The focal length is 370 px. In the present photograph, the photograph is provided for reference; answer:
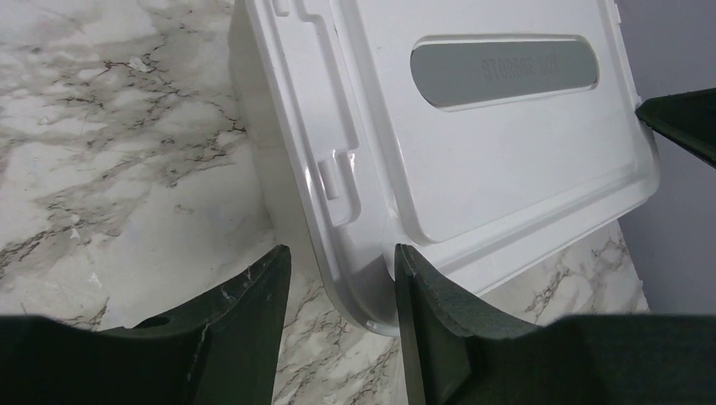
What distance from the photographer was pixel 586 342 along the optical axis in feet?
0.110

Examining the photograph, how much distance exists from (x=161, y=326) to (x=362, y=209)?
0.091 metres

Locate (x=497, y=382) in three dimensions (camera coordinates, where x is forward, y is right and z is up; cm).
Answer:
(5.2, 1.9, -2.5)

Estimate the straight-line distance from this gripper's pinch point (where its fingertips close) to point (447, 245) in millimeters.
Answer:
50

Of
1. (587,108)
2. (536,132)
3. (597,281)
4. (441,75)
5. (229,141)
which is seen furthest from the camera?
(597,281)

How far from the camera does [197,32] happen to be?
268 mm

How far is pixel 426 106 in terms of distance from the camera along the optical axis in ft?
0.557

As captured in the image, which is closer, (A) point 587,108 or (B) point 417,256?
(B) point 417,256

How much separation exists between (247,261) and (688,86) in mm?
551

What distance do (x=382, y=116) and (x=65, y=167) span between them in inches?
7.88

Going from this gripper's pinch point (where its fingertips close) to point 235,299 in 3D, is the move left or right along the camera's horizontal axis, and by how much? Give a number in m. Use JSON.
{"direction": "left", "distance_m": 0.023}

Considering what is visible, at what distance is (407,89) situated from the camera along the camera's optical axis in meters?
0.165

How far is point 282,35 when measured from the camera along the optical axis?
0.137 meters

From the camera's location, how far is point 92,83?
232 mm

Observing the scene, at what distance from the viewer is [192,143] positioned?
0.848 feet

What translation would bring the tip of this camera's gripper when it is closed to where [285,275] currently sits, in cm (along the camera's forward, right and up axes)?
(-1.3, -2.1, -0.7)

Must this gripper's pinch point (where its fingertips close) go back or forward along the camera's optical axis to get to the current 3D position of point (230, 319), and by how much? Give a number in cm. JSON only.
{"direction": "back", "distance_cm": 7.3}

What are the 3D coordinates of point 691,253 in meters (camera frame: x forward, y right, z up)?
(0.514, 0.469, -0.066)

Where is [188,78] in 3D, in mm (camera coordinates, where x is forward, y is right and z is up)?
(262, -124, 93)

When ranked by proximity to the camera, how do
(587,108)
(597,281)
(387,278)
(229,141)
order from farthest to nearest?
1. (597,281)
2. (229,141)
3. (587,108)
4. (387,278)

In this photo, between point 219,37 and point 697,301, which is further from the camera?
point 697,301

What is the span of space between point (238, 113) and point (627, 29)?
50.6cm

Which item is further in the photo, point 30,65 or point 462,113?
point 30,65

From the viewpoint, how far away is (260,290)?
98mm

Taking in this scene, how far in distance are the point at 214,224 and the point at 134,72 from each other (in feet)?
0.378

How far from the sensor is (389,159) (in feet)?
0.522

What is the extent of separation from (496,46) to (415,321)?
0.170 m
